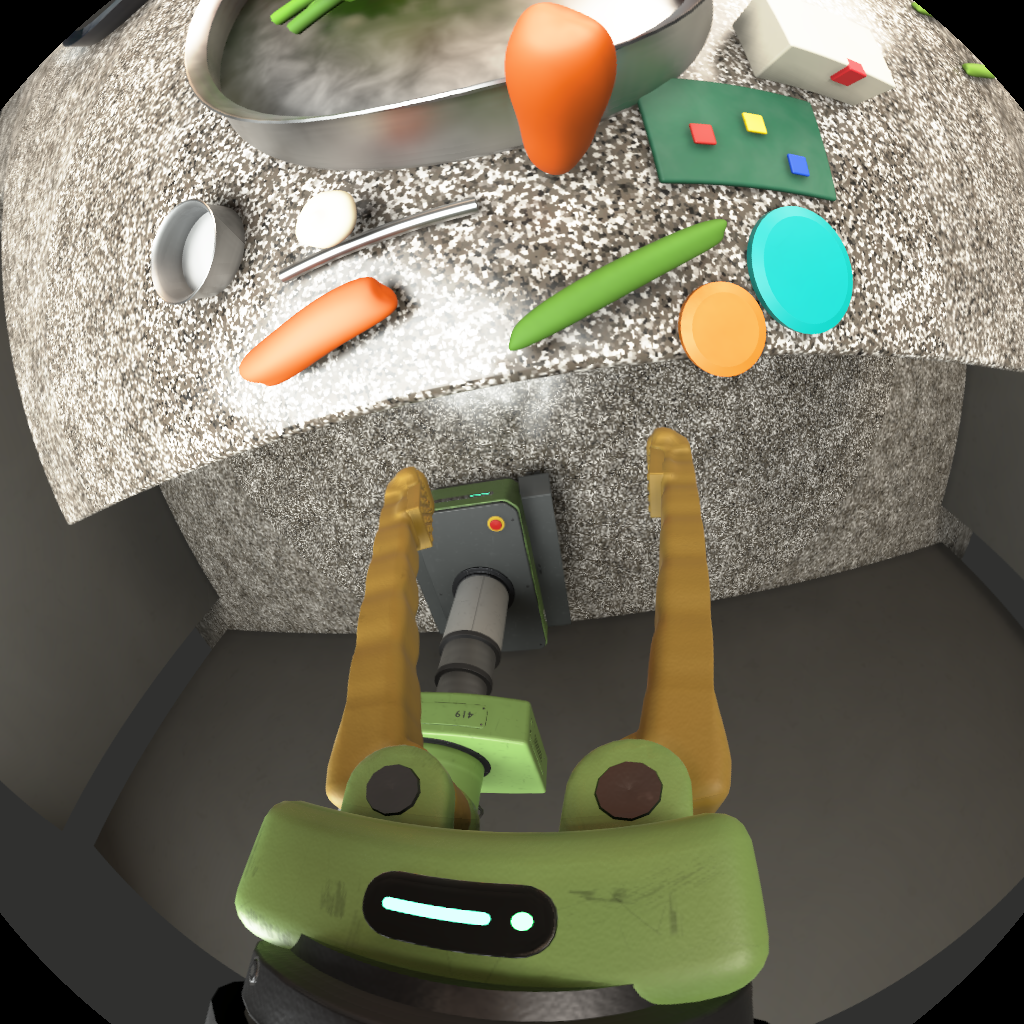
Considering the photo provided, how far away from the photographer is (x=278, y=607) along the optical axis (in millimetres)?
1711

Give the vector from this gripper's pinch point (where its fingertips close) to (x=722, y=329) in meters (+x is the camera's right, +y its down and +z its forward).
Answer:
(0.178, -0.145, 0.118)

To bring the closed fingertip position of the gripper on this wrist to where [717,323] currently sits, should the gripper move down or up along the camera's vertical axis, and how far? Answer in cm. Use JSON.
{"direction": "up", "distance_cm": 14.9}

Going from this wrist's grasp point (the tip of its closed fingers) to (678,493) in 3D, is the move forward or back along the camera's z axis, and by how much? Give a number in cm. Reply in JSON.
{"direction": "back", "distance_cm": 5.8}

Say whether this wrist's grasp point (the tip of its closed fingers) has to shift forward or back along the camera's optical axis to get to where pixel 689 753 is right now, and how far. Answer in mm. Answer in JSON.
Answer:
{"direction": "back", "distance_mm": 126}

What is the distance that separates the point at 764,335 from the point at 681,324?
0.285 feet

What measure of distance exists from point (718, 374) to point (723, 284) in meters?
0.085

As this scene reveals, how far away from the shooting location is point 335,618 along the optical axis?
1691mm

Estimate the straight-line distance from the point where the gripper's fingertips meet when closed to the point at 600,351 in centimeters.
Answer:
20.8

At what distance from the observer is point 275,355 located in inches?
11.19

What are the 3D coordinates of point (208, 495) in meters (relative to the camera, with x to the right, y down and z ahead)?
(-1.384, -0.075, 1.415)

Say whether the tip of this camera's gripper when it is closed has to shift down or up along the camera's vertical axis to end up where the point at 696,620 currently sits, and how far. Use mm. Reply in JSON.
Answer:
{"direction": "down", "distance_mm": 40}

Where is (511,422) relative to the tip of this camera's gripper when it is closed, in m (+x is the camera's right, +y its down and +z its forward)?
(-0.012, -0.255, 1.006)

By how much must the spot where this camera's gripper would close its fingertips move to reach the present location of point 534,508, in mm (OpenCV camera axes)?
(55, 8, 976)

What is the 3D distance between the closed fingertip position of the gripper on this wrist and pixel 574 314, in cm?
17.4

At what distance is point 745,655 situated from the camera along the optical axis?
3.867 ft

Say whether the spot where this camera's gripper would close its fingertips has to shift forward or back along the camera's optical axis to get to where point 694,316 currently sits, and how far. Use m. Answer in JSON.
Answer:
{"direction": "forward", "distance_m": 0.116}

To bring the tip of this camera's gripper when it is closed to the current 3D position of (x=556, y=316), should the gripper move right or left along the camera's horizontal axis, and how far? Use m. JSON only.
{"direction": "right", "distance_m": 0.024}

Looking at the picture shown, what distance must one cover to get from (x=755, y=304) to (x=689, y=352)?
85 mm

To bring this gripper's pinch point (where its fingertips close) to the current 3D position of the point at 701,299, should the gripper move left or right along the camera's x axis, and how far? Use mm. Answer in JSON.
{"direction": "right", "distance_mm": 155}
